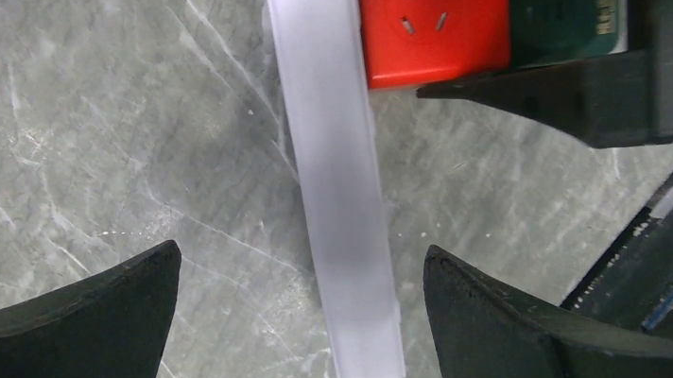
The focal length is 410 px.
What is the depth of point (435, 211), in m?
0.250
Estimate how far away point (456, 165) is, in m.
0.246
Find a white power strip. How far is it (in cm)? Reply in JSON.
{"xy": [312, 2], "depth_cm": 14.1}
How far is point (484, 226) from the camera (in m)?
0.258
